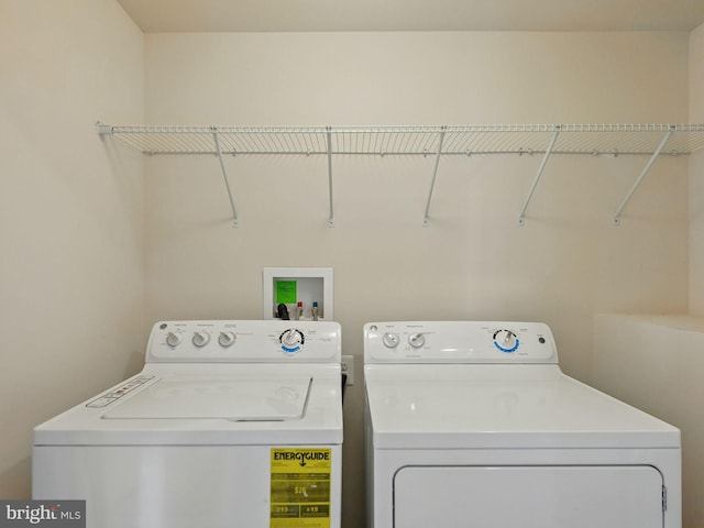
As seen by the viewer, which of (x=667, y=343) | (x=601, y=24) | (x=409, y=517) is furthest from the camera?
(x=601, y=24)

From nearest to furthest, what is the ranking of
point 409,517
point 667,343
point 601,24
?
point 409,517
point 667,343
point 601,24

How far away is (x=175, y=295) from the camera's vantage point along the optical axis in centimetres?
184

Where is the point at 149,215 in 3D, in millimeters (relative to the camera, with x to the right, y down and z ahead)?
(-952, -230, 1843)

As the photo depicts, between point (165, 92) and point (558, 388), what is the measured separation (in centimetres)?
205

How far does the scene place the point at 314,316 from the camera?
1831mm

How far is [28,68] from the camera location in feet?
3.83

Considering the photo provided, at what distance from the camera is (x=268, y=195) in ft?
6.03

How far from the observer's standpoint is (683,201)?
1832 millimetres

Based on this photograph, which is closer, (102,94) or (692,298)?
(102,94)

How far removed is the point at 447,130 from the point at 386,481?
1.23 meters

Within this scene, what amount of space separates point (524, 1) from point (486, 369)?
1.50m

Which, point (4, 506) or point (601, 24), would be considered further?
point (601, 24)

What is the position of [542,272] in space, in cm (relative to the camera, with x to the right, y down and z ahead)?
(89, 4, 184)

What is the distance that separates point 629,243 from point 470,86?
3.43 feet

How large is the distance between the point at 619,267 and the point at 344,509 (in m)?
1.69

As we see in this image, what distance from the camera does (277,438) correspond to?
3.10 ft

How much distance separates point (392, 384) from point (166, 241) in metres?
1.23

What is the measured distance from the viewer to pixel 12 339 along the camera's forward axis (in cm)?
112

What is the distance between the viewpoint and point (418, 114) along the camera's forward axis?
71.7 inches

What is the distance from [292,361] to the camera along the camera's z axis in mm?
1518

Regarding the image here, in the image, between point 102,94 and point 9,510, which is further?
point 102,94

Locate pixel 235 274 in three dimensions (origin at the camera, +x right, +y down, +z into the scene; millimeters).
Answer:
(-542, 49, 1836)
